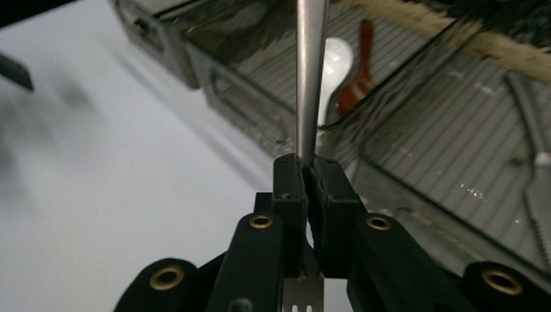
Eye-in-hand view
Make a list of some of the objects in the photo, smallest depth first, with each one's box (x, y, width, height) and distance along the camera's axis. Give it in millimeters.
1. gray knife: [506, 72, 45, 198]; 206 mm
2. clear plastic bin: [353, 53, 198, 225]; 231 mm
3. clear plastic bin: [110, 0, 97, 88]; 249 mm
4. brown wooden spoon: [338, 20, 38, 96]; 255 mm
5. white spoon: [317, 38, 36, 88]; 281 mm
6. clear plastic bin: [186, 0, 243, 156]; 306 mm

